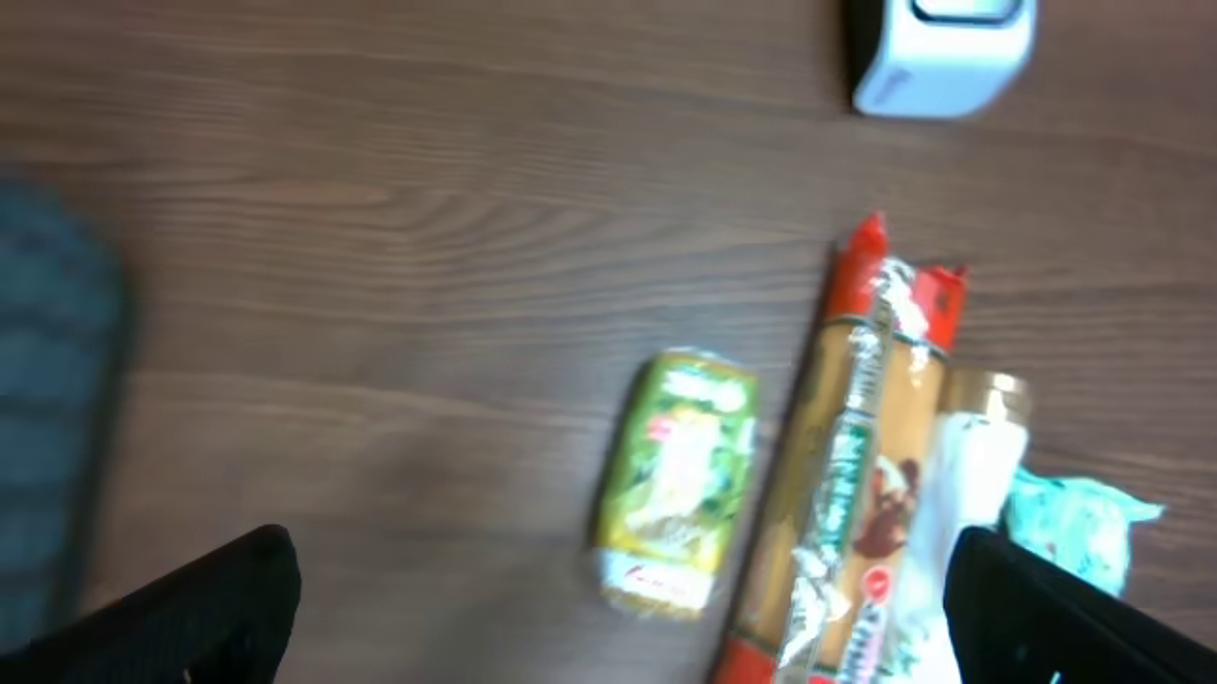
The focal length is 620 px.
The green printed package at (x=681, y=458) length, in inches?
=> Somewhere around 5.3 in.
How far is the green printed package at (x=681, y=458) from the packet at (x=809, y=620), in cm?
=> It comes to 10.1 cm.
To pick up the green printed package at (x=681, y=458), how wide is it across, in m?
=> Best guess: 0.071 m.
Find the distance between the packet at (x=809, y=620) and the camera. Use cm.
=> Roughly 30.8 cm from the viewpoint.
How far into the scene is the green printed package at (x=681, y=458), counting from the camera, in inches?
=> About 12.9 in from the camera.
